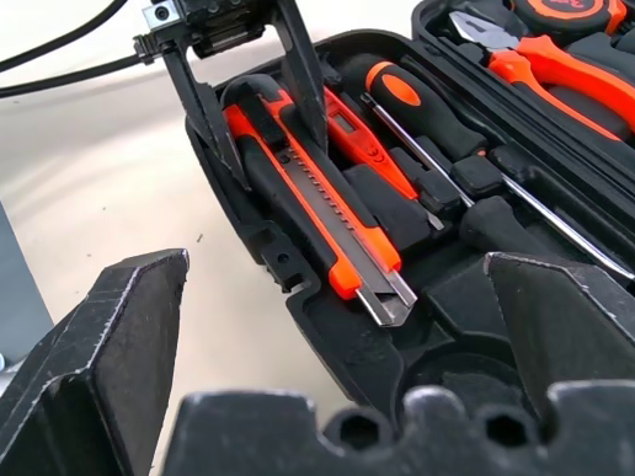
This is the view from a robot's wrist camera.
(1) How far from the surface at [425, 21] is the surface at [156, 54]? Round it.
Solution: 17 cm
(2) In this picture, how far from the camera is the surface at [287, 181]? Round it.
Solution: 22 cm
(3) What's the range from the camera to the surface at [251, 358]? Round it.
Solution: 21 cm
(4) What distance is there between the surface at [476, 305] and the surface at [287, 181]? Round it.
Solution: 10 cm
